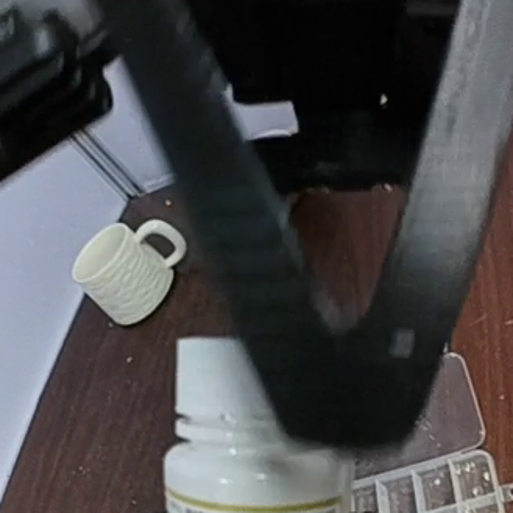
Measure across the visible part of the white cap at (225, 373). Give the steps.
Physical size ≈ 1.2 cm
Edges: (224, 414), (227, 339)
Size in the image = √((227 - 224)² + (414 - 339)²) = 75 px
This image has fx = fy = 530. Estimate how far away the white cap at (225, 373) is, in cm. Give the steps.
Depth = focal length × physical size / size in the image = 530 × 1.2 / 75 = 8.5 cm
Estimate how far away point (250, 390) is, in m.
0.078
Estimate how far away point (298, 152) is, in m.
0.144
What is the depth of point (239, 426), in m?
0.077
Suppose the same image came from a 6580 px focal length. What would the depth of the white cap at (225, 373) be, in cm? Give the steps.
Depth = focal length × physical size / size in the image = 6580 × 1.2 / 75 = 105.3 cm
